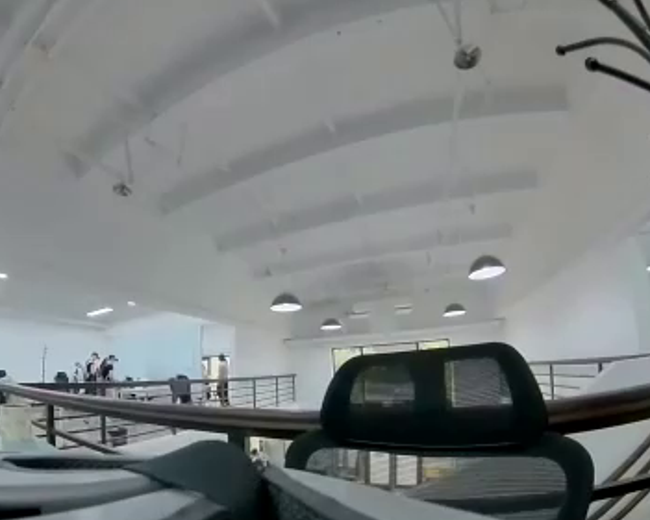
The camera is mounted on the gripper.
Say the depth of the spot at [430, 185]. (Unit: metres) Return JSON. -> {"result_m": 4.040}
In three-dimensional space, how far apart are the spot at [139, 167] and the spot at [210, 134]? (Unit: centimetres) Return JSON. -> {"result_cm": 103.2}
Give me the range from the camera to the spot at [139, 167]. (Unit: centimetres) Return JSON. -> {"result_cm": 302.7}
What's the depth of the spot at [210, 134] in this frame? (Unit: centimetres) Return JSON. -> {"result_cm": 291.5}
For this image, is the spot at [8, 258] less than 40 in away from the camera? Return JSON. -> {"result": false}
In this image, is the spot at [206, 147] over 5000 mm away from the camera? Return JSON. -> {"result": false}
